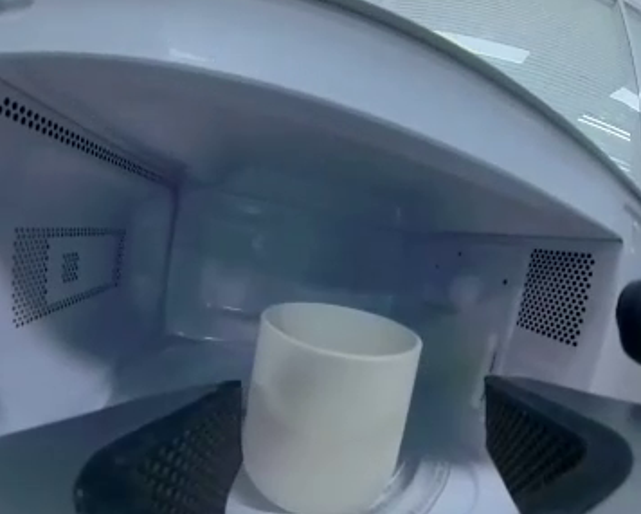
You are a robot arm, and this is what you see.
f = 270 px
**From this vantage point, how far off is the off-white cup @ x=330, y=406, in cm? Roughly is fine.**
11 cm.

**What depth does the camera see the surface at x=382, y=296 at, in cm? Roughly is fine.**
36 cm.

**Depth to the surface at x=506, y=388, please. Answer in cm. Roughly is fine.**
6 cm.

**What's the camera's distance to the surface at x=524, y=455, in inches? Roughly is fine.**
2 in.

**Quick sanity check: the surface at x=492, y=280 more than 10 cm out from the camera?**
Yes.

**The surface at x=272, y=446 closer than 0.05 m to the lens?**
No.

